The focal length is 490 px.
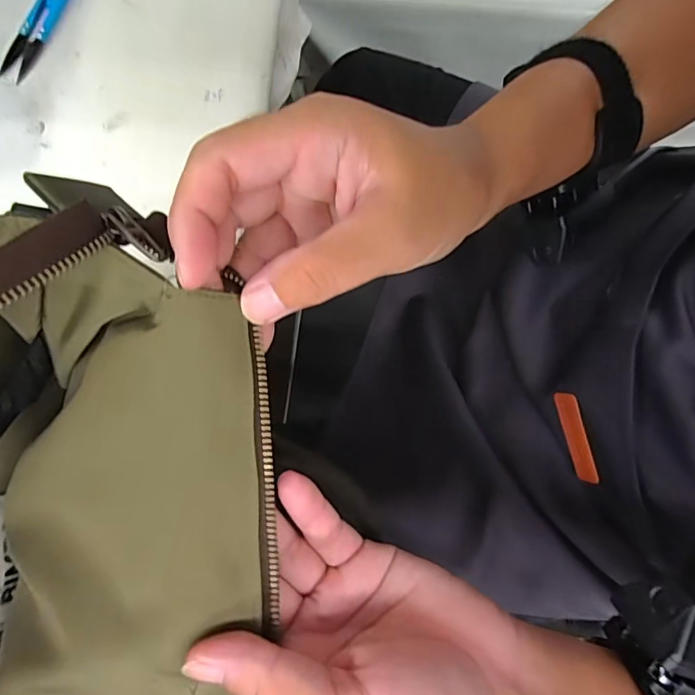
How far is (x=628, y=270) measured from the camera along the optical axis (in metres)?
0.372

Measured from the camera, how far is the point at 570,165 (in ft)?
0.850

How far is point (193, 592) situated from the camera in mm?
182

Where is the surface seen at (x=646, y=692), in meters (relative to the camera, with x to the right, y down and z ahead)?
(0.125, 0.144, 0.211)

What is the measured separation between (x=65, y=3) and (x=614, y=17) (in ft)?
1.199

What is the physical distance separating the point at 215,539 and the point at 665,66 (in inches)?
12.65

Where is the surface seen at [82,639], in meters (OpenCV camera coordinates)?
(-0.100, 0.110, 0.184)

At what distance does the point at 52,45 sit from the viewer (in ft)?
1.105

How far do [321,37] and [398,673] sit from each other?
0.746 meters

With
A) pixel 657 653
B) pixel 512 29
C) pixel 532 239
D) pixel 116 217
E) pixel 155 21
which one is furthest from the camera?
pixel 512 29

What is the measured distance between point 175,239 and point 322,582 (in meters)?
0.154

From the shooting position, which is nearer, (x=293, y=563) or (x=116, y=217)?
(x=116, y=217)

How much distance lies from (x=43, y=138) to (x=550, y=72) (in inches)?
12.76

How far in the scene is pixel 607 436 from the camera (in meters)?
0.340

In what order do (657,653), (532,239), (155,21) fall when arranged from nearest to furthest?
1. (657,653)
2. (532,239)
3. (155,21)

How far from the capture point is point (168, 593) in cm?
18.0

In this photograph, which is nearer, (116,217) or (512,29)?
(116,217)

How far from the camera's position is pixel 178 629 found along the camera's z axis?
182mm

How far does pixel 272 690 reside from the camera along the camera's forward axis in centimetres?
16.8

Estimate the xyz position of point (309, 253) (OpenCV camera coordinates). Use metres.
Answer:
(-0.014, -0.034, 0.174)

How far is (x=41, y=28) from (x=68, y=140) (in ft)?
0.293

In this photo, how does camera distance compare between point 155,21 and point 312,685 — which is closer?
point 312,685

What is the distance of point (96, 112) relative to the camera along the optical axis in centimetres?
33.2
